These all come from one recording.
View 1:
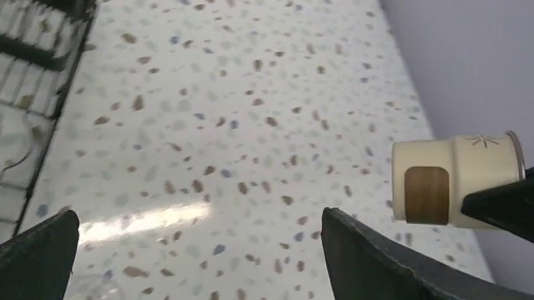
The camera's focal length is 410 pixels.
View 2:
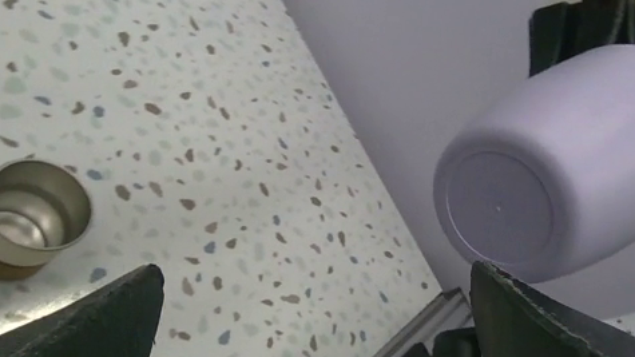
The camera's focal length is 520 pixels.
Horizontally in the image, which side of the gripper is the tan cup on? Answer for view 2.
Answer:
left
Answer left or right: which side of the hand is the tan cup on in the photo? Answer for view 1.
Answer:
right
